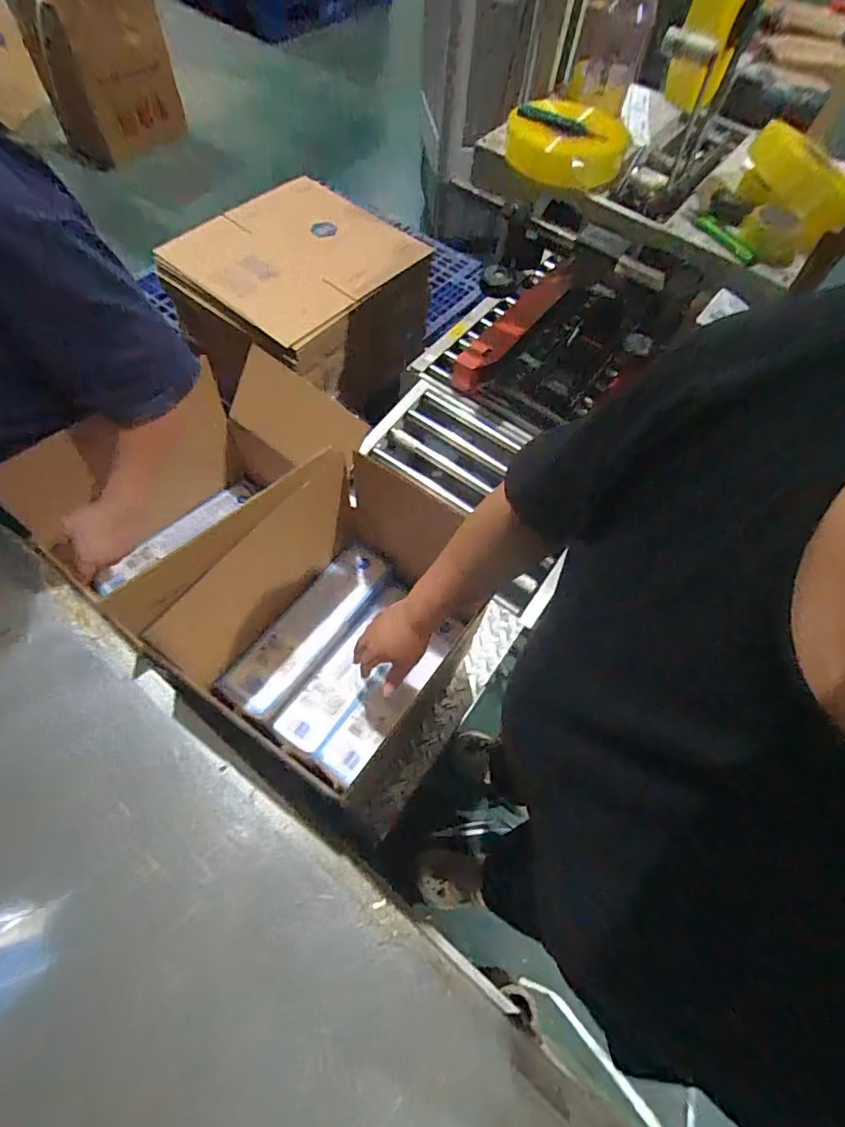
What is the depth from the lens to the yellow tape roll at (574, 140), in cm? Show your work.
Edge pixels: (504, 145), (630, 145)
Physical size parallel to the image plane ~ 25.6 cm
Size in the image = 630 - 504 = 126 px
Focal length ~ 510 px
Distance = focal length * physical size / size in the image = 510 * 25.6 / 126 = 103.6 cm
